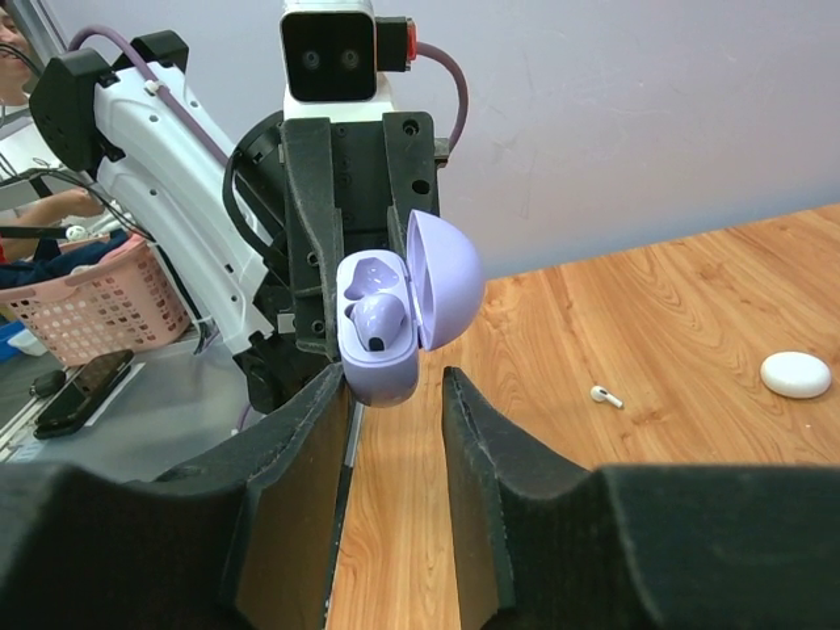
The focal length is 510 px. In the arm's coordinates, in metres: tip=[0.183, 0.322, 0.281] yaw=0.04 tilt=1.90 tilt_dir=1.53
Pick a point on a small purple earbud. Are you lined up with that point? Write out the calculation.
Small purple earbud: at (377, 315)
Going straight down, the gripper lands at: (393, 378)
Offset right in the image ~ 0.002 m
Offset up in the image ~ -0.003 m
Image right, in the arm's axes = (cos(yaw), sin(yaw)) = (cos(0.04), sin(0.04)) = (0.999, 0.040)
Image up, in the arm's axes = (-sin(yaw), cos(yaw)) = (-0.040, 0.999)
Move = offset right * image right + offset up * image up = 0.002 * (0.999, 0.040) + (-0.003) * (-0.040, 0.999) = (0.002, -0.003) m
Target = tip + move = (0.183, 0.322) + (0.002, -0.003) = (0.185, 0.319) m
Length of the move = sqrt(0.002**2 + (-0.003)**2) = 0.004 m
Lined up (within 0.02 m)? 0.004 < 0.02, so yes
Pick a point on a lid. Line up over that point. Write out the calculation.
Lid: at (444, 263)
Going straight down, the gripper lands at: (393, 378)
Offset right in the image ~ 0.022 m
Offset up in the image ~ 0.003 m
Image right, in the arm's axes = (cos(yaw), sin(yaw)) = (cos(0.04), sin(0.04)) = (0.999, 0.040)
Image up, in the arm's axes = (-sin(yaw), cos(yaw)) = (-0.040, 0.999)
Move = offset right * image right + offset up * image up = 0.022 * (0.999, 0.040) + 0.003 * (-0.040, 0.999) = (0.022, 0.004) m
Target = tip + move = (0.183, 0.322) + (0.022, 0.004) = (0.205, 0.326) m
Length of the move = sqrt(0.022**2 + 0.004**2) = 0.022 m
Lined up already (within 0.02 m)? 0.022 >= 0.02, so no
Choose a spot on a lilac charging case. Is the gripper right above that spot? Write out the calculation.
Lilac charging case: at (439, 288)
Going straight down, the gripper lands at: (393, 378)
Offset right in the image ~ 0.020 m
Offset up in the image ~ -0.004 m
Image right, in the arm's axes = (cos(yaw), sin(yaw)) = (cos(0.04), sin(0.04)) = (0.999, 0.040)
Image up, in the arm's axes = (-sin(yaw), cos(yaw)) = (-0.040, 0.999)
Move = offset right * image right + offset up * image up = 0.020 * (0.999, 0.040) + (-0.004) * (-0.040, 0.999) = (0.020, -0.003) m
Target = tip + move = (0.183, 0.322) + (0.020, -0.003) = (0.203, 0.319) m
Length of the move = sqrt(0.020**2 + (-0.003)**2) = 0.02022 m
Lined up (within 0.02 m)? 0.02022 >= 0.02, so no
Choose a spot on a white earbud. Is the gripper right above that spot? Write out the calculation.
White earbud: at (599, 394)
Going straight down, the gripper lands at: (393, 378)
Offset right in the image ~ 0.125 m
Offset up in the image ~ 0.264 m, after correcting for the viewing angle (in raw pixels, the point is below the landing spot)
Image right, in the arm's axes = (cos(yaw), sin(yaw)) = (cos(0.04), sin(0.04)) = (0.999, 0.040)
Image up, in the arm's axes = (-sin(yaw), cos(yaw)) = (-0.040, 0.999)
Move = offset right * image right + offset up * image up = 0.125 * (0.999, 0.040) + 0.264 * (-0.040, 0.999) = (0.114, 0.269) m
Target = tip + move = (0.183, 0.322) + (0.114, 0.269) = (0.297, 0.591) m
Length of the move = sqrt(0.114**2 + 0.269**2) = 0.292 m
Lined up (within 0.02 m)? 0.292 >= 0.02, so no
